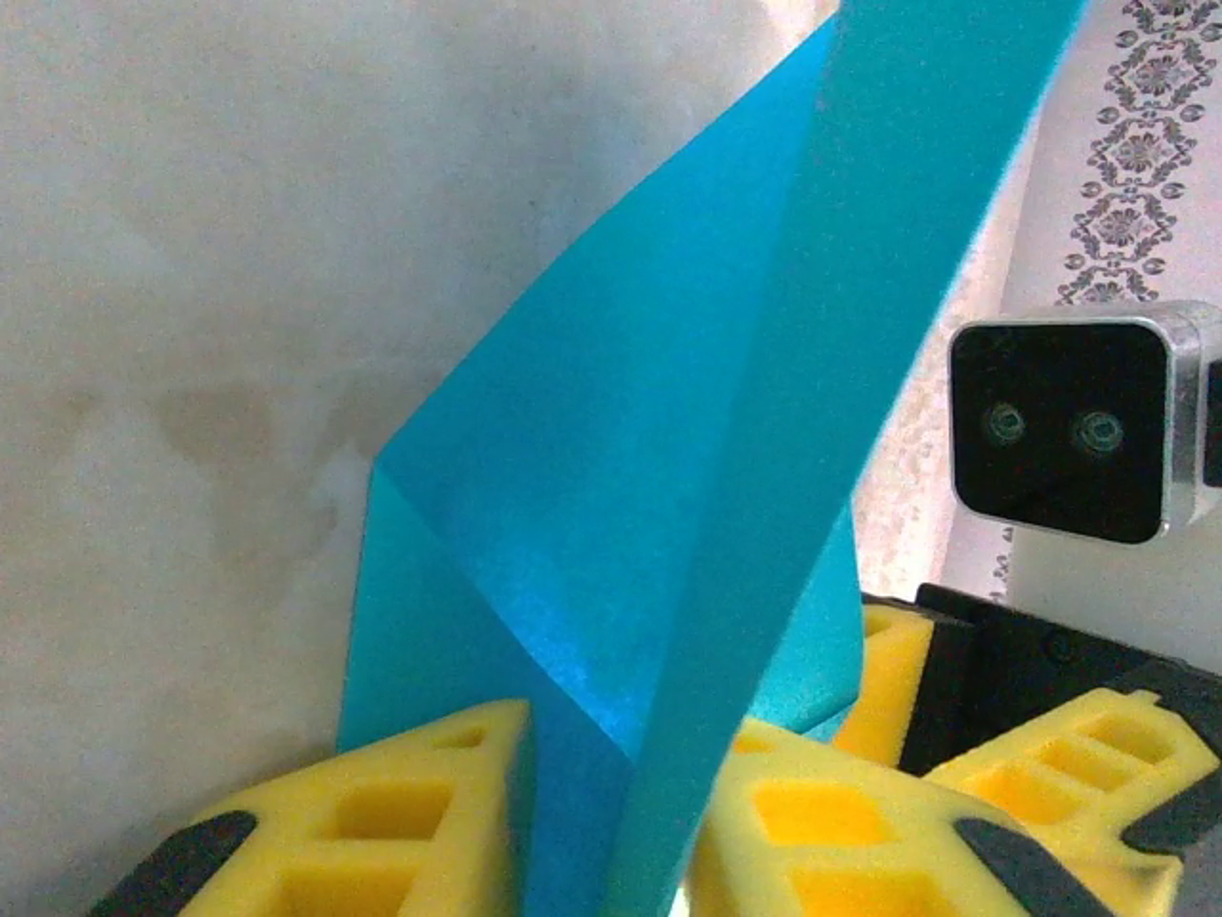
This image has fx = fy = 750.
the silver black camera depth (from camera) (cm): 13
